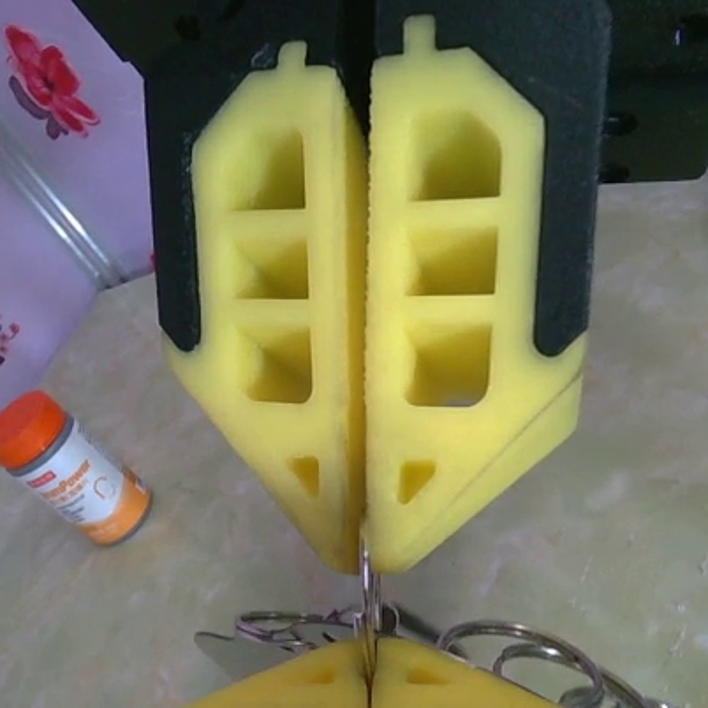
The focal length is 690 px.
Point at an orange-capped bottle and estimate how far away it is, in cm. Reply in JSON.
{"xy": [36, 439], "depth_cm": 42.2}
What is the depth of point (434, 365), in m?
0.092
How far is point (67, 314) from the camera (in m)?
0.842
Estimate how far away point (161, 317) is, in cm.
9.4
